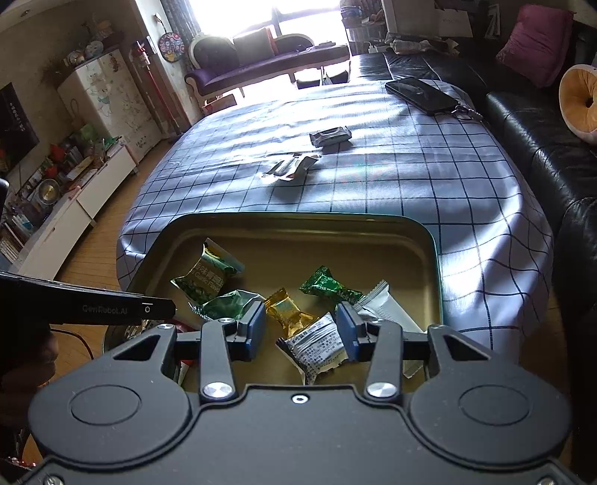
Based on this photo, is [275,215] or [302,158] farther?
[302,158]

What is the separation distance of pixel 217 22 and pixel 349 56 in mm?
1611

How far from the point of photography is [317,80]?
5.633 ft

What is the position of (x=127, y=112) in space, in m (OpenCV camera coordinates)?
(-1.767, -1.336, 2.190)

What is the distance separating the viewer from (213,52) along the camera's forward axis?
2.392 m

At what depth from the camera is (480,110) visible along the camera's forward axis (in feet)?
3.493

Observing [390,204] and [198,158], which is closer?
[390,204]

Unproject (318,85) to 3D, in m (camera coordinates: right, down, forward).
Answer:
(0.113, -1.110, 1.727)

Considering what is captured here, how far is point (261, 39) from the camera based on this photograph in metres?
2.341

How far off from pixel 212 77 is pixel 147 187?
267.0cm

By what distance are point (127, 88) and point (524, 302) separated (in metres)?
3.238

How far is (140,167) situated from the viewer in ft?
7.607

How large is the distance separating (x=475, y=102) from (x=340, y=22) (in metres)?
2.117

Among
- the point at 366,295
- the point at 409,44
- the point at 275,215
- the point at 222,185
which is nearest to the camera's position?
the point at 366,295

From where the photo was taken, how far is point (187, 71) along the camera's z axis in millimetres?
2426

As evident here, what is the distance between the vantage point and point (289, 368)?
8.45 inches

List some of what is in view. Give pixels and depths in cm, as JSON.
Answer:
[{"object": "white printed packet", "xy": [317, 347], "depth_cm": 19.6}]

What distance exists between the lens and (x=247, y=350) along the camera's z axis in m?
0.095
